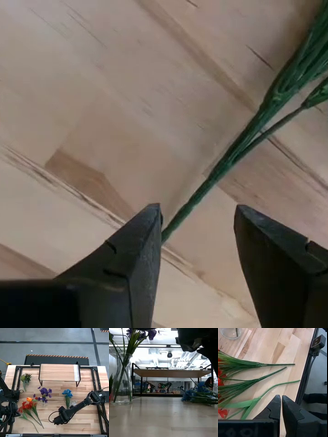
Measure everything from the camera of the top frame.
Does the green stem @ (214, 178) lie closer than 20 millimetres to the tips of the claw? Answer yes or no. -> No
